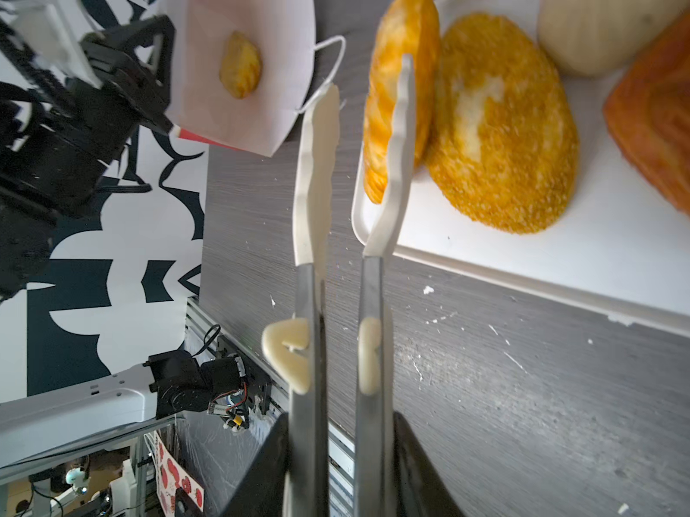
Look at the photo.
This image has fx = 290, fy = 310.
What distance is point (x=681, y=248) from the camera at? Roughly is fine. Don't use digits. Seven inches
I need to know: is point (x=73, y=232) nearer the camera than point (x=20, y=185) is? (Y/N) N
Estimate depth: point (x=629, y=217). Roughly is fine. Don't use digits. Seven inches
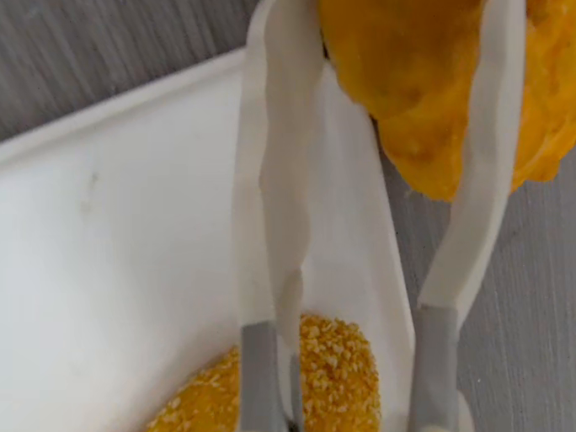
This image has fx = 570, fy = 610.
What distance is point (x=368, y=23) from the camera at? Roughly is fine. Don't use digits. Five inches
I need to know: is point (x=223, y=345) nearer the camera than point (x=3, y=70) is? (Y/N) N
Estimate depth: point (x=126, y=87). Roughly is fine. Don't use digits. Six inches
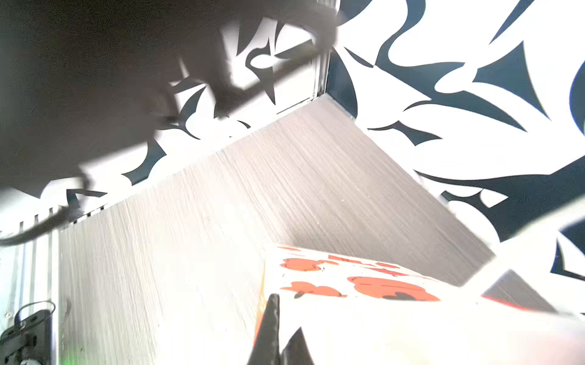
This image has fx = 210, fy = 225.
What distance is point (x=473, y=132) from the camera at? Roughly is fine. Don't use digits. Fourteen inches
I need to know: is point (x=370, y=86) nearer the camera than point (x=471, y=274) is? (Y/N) N
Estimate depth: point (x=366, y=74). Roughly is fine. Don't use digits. Nineteen inches
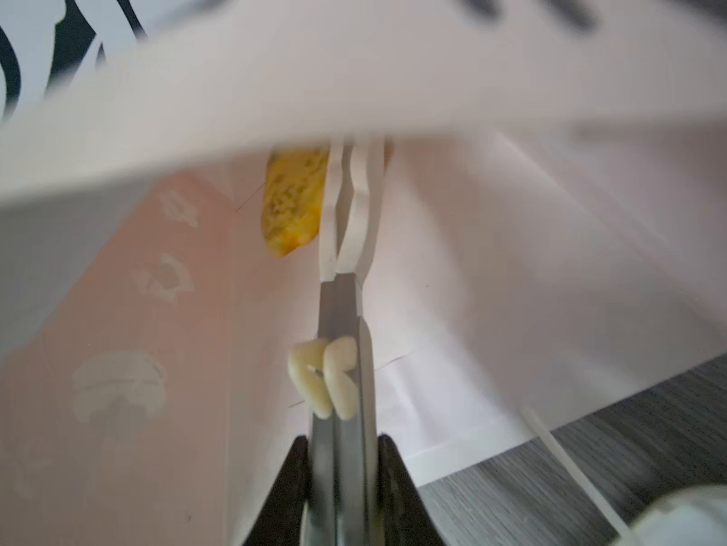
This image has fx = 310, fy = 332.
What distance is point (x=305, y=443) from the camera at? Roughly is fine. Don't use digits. Three inches
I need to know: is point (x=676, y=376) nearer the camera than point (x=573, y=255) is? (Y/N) Y
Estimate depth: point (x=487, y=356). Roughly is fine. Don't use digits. Seven inches
